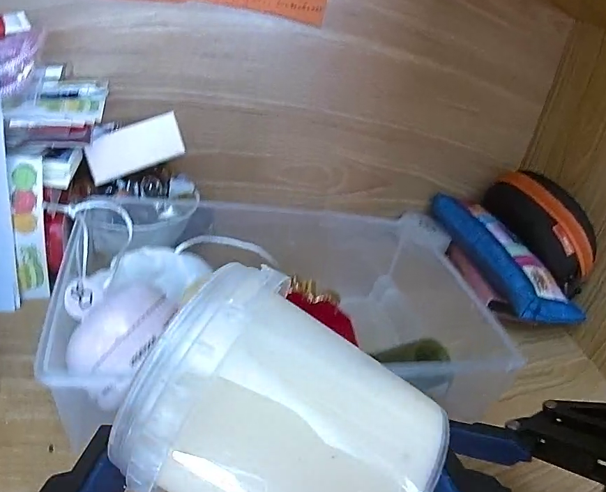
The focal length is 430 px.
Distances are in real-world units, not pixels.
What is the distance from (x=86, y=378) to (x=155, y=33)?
29.2 cm

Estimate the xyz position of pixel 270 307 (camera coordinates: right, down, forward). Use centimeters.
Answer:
(-0.7, 1.3, 9.1)

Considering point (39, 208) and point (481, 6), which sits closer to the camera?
point (39, 208)

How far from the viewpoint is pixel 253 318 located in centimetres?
8.6

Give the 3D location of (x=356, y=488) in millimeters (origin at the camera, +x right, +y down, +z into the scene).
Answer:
(12, 48, 75)

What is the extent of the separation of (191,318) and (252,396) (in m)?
0.02

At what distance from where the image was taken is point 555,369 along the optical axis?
0.36 m

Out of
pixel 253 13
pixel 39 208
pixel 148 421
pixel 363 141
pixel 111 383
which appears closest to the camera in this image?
pixel 148 421

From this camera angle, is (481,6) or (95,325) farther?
(481,6)

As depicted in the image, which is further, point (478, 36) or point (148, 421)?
point (478, 36)

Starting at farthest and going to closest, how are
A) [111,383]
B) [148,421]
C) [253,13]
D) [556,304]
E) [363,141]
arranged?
[363,141], [556,304], [253,13], [111,383], [148,421]

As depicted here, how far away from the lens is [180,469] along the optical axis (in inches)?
2.91

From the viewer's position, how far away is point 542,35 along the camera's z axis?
16.59 inches

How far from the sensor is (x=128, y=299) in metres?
0.18

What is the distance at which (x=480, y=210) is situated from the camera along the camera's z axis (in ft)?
1.53

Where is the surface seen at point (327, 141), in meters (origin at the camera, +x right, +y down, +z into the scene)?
(0.026, -0.107, 0.427)

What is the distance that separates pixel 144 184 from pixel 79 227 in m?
0.09

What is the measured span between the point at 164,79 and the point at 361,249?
0.22 m

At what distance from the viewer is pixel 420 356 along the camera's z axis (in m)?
0.26

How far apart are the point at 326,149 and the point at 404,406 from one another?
14.53 inches

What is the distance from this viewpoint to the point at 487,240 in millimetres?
425

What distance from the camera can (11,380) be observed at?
20.6 cm

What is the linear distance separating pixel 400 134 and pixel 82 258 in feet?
1.14
